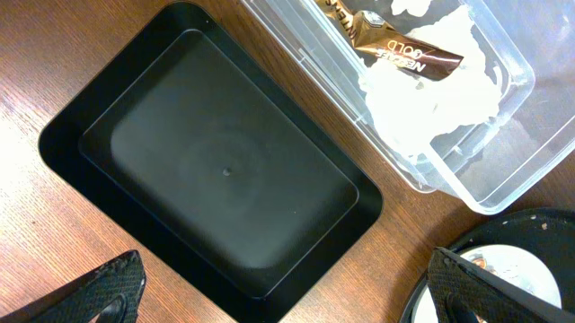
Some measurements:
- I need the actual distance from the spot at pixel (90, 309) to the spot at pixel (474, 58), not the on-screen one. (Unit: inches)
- Approx. 14.5 inches
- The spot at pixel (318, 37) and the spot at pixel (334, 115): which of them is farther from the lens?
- The spot at pixel (334, 115)
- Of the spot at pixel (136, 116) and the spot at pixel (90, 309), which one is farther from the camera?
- The spot at pixel (136, 116)
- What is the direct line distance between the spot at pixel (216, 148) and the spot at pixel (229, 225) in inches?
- Approx. 3.2 inches
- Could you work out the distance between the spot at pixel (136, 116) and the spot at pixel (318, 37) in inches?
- Approx. 7.4 inches
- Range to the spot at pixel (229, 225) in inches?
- Approx. 12.0 inches
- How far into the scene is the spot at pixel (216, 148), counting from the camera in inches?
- Approx. 11.7 inches
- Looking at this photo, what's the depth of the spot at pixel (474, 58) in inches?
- Approx. 12.0 inches
